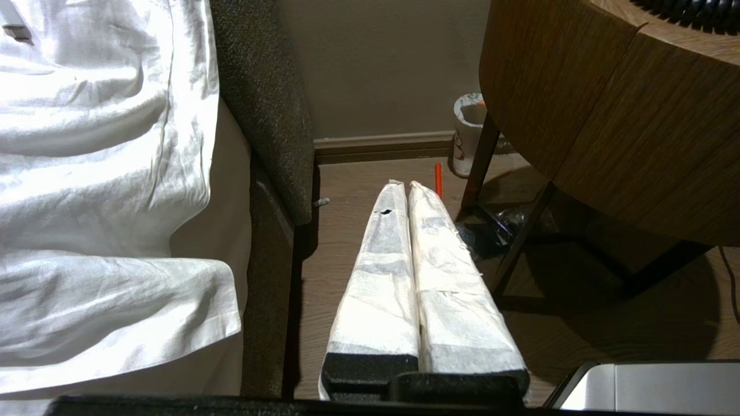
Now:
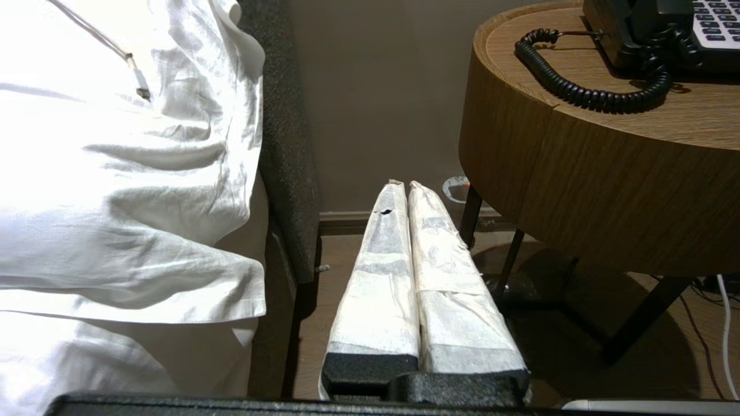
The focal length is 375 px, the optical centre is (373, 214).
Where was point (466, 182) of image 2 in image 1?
[481, 101]
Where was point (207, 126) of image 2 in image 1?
[135, 73]
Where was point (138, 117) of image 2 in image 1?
[7, 77]
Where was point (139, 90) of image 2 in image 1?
[7, 28]
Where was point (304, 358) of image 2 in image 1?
[309, 300]
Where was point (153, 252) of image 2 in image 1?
[60, 294]
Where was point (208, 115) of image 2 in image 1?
[136, 55]
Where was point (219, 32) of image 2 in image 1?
out of view
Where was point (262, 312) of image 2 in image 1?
[237, 328]
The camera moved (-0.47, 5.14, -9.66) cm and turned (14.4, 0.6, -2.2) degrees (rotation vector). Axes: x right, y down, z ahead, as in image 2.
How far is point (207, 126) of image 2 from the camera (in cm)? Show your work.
Match in image 1: (135, 73)
Lens distortion: small
Without the rotation = (135, 73) rotated by (-14.4, -0.6, 2.2) degrees = (148, 164)
Disparity in x = 148 - 207 = -59 px
Pixels from centre = 148 - 373 = -225 px
Depth = (focal length * move right - pixels from centre * move ahead) / disparity = (375 * (-0.47) - (-225) * (-9.66)) / (-59) = (-176.25 - 2173.5) / (-59) = -2349.75 / (-59) = 39.8 cm
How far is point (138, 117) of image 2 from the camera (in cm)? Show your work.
Match in image 1: (7, 77)
Lens distortion: small
Without the rotation = (7, 77) rotated by (-14.4, -0.6, 2.2) degrees = (25, 163)
Disparity in x = 25 - 138 = -113 px
Pixels from centre = 25 - 373 = -348 px
Depth = (focal length * move right - pixels from centre * move ahead) / disparity = (375 * (-0.47) - (-348) * (-9.66)) / (-113) = (-176.25 - 3361.68) / (-113) = -3537.93 / (-113) = 31.3 cm
